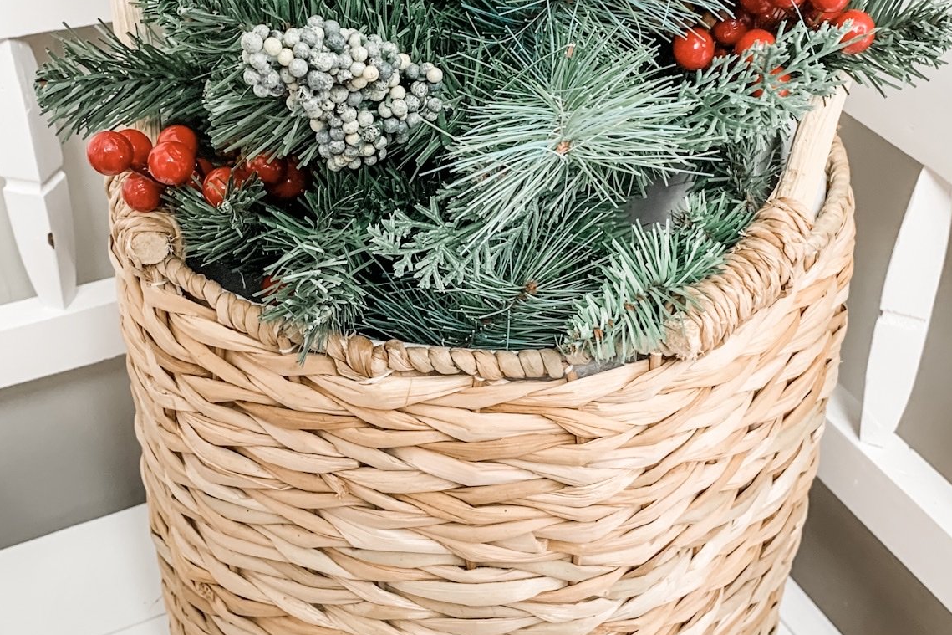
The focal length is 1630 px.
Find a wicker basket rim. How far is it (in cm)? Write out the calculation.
Pixel: (689, 333)
Opposite edges: (114, 241), (812, 261)
Span in pixels = √((812 - 114)² + (261 - 241)²) = 698 px
Physical span ≈ 31.9 cm
Distance from the camera = focal length × physical span / span in pixels = 1630 × 31.9 / 698 = 74.5 cm
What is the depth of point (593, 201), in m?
0.741
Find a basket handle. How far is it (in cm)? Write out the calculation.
Pixel: (811, 155)
Opposite edges: (797, 207), (838, 89)
Span in pixels = √((838 - 797)² + (207 - 89)²) = 125 px
Physical span ≈ 6.0 cm
Distance from the camera = focal length × physical span / span in pixels = 1630 × 6.0 / 125 = 78.2 cm
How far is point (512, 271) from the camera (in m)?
0.718
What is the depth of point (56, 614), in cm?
109.9
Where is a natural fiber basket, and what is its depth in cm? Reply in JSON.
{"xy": [482, 561], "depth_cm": 72.9}
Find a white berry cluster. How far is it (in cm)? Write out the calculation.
Pixel: (342, 86)
Opposite edges: (241, 43), (427, 120)
Span in pixels = √((427 - 241)² + (120 - 43)²) = 201 px
Physical span ≈ 7.7 cm
Distance from the camera = focal length × physical span / span in pixels = 1630 × 7.7 / 201 = 62.4 cm
